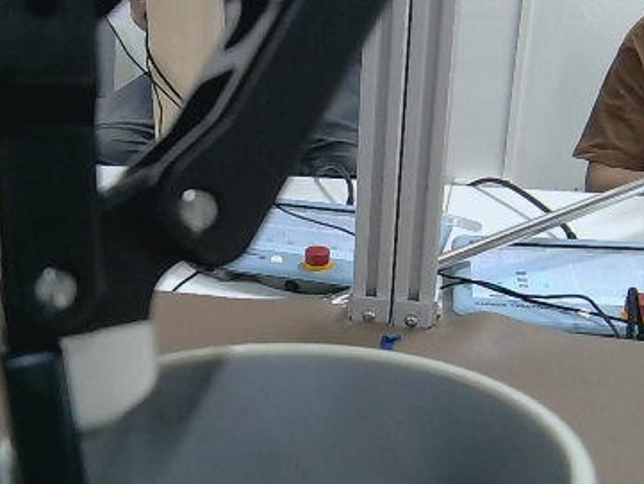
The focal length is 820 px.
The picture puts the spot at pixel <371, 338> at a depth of 63 cm.
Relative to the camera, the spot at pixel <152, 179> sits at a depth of 12 cm.
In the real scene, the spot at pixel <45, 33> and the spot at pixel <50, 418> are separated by 5 cm, point to point.
